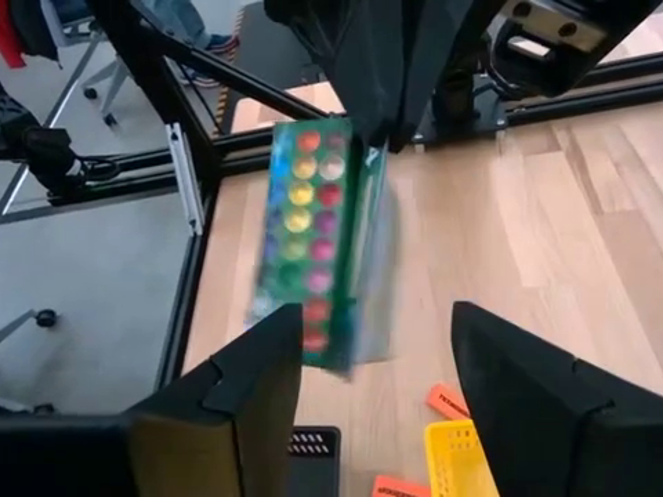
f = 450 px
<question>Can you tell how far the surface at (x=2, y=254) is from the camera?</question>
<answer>The camera is 201.3 centimeters from the surface at (x=2, y=254).</answer>
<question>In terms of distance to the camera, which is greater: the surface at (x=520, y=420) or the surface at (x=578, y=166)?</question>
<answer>The surface at (x=578, y=166) is more distant.</answer>
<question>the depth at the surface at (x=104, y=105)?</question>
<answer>I'd say 254.1 centimeters.</answer>
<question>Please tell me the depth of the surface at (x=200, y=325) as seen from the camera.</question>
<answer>Estimated at 53.8 centimeters.</answer>
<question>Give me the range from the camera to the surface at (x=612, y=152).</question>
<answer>It's about 53.8 centimeters away.</answer>
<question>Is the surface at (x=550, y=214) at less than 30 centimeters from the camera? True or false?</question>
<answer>false</answer>
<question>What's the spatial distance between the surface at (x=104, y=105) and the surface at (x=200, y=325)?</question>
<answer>The distance is about 246.7 centimeters.</answer>
